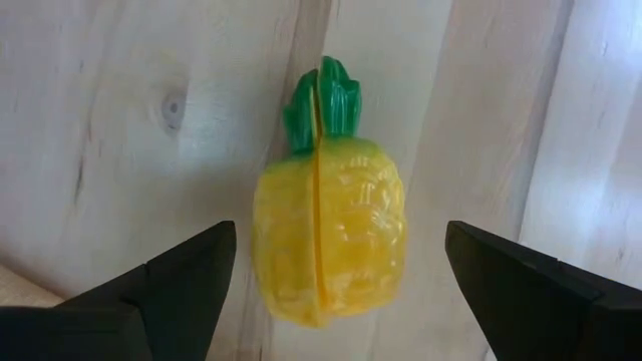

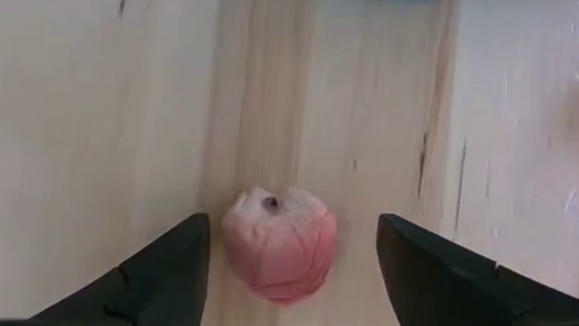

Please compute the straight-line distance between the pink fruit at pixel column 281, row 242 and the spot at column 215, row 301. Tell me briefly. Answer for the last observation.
It's about 3.3 centimeters.
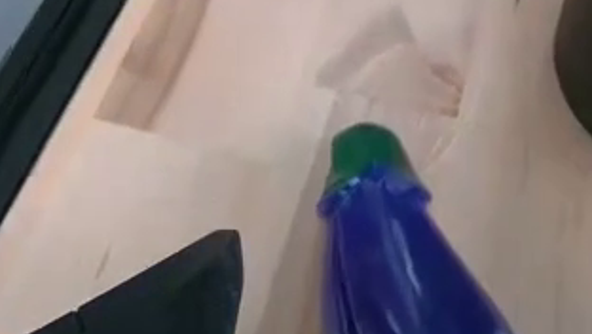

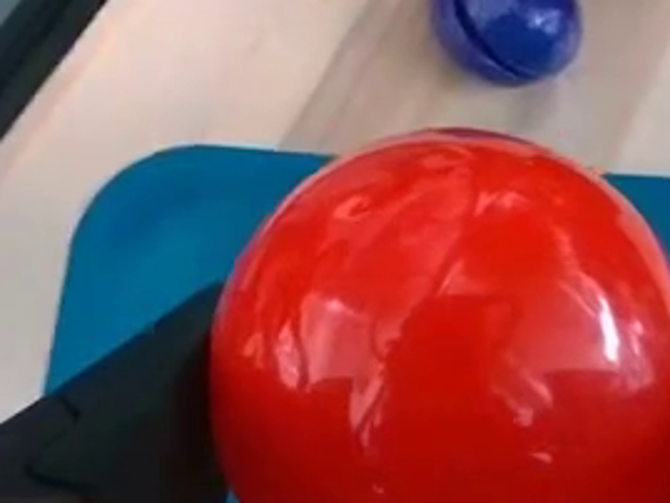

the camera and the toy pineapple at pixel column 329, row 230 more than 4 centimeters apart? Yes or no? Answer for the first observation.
yes
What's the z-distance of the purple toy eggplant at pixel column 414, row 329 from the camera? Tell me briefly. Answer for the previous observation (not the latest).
Depth: 11.0 centimeters.
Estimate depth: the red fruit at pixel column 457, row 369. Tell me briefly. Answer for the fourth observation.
Roughly 7.4 centimeters from the viewpoint.
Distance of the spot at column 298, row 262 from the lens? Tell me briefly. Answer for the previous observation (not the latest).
Looks like 14.5 centimeters.
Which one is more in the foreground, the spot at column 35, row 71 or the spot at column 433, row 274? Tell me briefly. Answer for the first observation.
Closer: the spot at column 35, row 71
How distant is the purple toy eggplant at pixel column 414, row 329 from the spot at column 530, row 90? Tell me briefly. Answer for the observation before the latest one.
About 8.7 centimeters, straight-line.
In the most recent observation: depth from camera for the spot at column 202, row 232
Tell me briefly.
It's about 15.6 centimeters away.
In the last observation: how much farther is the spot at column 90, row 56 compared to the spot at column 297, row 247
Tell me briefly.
It's 13.3 centimeters deeper.
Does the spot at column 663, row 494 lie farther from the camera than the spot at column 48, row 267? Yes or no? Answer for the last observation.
no
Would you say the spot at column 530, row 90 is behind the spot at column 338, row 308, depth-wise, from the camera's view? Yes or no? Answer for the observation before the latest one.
yes
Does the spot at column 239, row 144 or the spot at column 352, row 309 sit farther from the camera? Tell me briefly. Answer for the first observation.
The spot at column 239, row 144 is more distant.
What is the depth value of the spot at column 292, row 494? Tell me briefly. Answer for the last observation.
About 8.1 centimeters from the camera.
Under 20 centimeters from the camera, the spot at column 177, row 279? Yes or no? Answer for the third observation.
yes
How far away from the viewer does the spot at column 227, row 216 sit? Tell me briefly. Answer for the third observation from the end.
Its depth is about 10.1 centimeters.
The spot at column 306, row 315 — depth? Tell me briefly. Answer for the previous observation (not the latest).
14.0 centimeters or so.
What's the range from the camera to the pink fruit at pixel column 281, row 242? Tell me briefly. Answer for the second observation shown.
Depth: 9.2 centimeters.
